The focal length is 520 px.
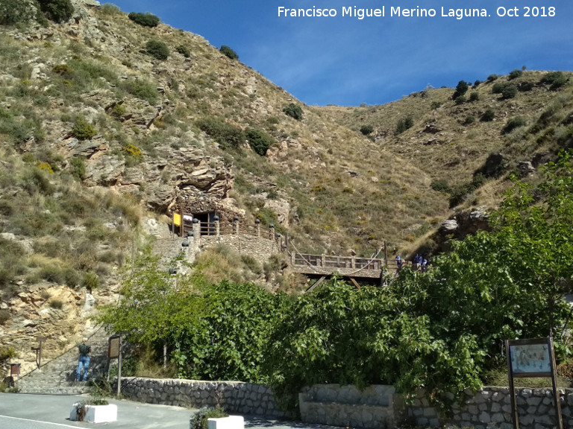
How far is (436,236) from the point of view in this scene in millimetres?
38926

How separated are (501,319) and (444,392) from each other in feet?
6.09

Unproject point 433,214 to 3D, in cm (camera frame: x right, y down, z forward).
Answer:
(1522, 4, 5334)

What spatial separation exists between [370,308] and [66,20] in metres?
49.0

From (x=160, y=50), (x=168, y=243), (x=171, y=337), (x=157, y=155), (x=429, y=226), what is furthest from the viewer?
(x=160, y=50)

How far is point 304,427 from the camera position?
419 inches

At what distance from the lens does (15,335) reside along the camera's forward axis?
65.2 ft

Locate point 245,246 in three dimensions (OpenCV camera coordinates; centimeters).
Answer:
(-250, 193, 3221)

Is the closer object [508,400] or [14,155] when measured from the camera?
[508,400]

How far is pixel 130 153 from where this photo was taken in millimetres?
34449

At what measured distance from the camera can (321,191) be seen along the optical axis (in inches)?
2136

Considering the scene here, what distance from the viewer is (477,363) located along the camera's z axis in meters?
10.2

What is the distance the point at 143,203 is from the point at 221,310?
57.0 ft

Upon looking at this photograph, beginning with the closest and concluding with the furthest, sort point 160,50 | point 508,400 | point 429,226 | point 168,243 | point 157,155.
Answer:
1. point 508,400
2. point 168,243
3. point 157,155
4. point 429,226
5. point 160,50

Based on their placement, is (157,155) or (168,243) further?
(157,155)

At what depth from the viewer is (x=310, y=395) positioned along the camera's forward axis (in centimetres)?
1142

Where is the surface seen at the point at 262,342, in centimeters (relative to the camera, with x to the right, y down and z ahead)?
(-62, 343, 1406)

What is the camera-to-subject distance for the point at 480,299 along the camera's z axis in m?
10.3

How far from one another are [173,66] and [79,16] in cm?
1366

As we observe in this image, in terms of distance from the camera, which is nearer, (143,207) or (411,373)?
(411,373)

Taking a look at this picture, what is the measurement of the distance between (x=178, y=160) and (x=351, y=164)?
29660 mm

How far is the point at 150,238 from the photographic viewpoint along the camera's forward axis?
28.3 meters

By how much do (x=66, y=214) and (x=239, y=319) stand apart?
14201mm
